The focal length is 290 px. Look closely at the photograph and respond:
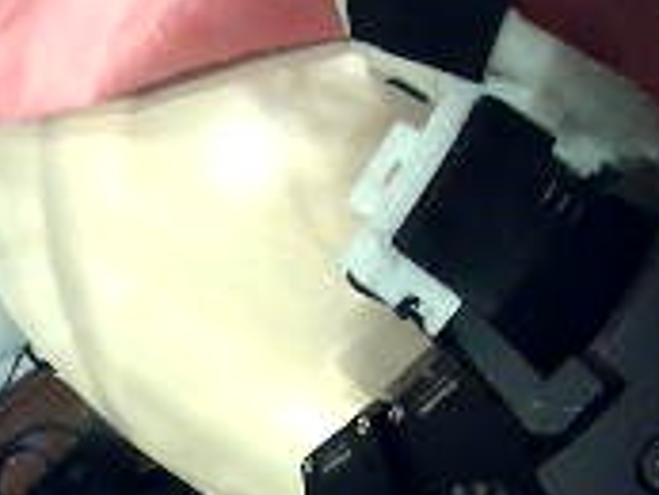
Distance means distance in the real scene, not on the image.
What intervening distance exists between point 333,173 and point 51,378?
2016mm

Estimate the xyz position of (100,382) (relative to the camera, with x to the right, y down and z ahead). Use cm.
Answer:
(-19.1, 11.8, 18.2)

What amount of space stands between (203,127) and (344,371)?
0.304 ft

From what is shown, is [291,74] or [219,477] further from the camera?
[219,477]

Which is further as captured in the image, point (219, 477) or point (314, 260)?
point (219, 477)

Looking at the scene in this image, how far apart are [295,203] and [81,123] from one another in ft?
0.335

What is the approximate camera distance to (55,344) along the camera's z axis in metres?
0.195

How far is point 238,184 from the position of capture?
81 mm

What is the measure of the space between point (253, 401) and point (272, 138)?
0.368 feet

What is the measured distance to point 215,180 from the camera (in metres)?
0.082

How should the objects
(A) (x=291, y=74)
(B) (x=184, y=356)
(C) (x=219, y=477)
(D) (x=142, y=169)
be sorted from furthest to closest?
(C) (x=219, y=477)
(B) (x=184, y=356)
(D) (x=142, y=169)
(A) (x=291, y=74)

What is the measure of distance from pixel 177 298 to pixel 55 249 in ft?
0.356

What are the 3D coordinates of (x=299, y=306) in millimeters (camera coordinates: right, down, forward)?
(-10, 19, 91)

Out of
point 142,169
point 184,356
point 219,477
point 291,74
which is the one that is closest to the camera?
point 291,74

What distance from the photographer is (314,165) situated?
74 mm

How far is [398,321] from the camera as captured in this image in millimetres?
84

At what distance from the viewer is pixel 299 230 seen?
81 millimetres

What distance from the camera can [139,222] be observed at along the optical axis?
9.7 cm

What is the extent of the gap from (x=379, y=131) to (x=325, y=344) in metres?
0.068

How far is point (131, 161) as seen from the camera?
3.44 inches

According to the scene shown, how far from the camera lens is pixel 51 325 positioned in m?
0.178

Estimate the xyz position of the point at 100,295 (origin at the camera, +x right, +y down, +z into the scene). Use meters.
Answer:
(-0.125, 0.027, 0.126)
